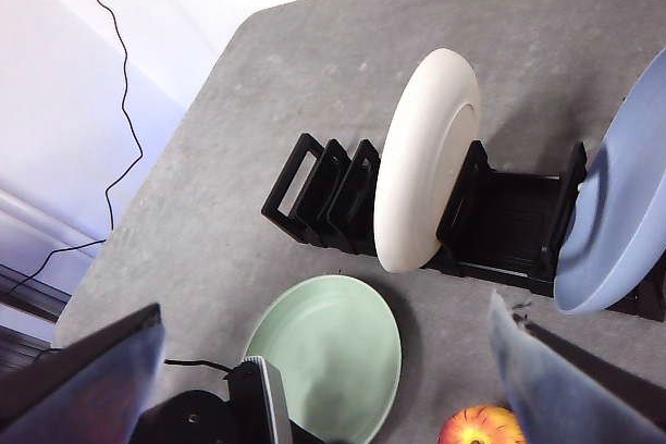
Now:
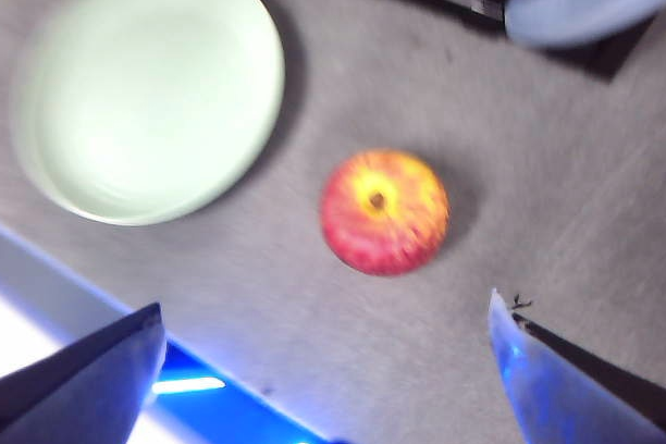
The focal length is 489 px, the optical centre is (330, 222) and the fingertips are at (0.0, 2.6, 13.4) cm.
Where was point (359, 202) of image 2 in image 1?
out of view
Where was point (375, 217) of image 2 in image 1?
out of view
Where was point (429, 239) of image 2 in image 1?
out of view
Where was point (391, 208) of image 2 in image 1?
out of view
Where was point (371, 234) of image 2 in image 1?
out of view
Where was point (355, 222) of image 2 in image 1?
out of view
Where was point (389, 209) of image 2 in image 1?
out of view
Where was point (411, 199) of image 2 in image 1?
[501, 443]
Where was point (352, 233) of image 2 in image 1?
out of view
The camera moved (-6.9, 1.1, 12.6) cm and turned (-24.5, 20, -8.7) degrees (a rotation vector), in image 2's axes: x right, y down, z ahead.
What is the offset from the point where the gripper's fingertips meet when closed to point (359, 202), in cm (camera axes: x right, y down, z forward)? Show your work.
Match in image 1: out of view, so can't triangulate
Depth ≈ 27.5 cm
Right of the camera = (x − centre x) × depth / focal length = (359 − 330) × 27.5 / 489 = 1.6 cm
Down from the camera = (y − centre y) × depth / focal length = (202 − 222) × 27.5 / 489 = -1.1 cm
Offset = (right, down, depth) − fingertips = (1.6, -1.1, 27.5) − (0.0, 2.6, 13.4) = (1.6, -3.7, 14.1) cm
Between the fingers? no
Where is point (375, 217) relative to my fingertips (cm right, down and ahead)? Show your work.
Match in image 1: out of view, so can't triangulate
Depth ≈ 27.0 cm
Right of the camera = (x − centre x) × depth / focal length = (375 − 330) × 27.0 / 489 = 2.5 cm
Down from the camera = (y − centre y) × depth / focal length = (217 − 222) × 27.0 / 489 = -0.3 cm
Offset = (right, down, depth) − fingertips = (2.5, -0.3, 27.0) − (0.0, 2.6, 13.4) = (2.5, -2.9, 13.6) cm
Between the fingers? no
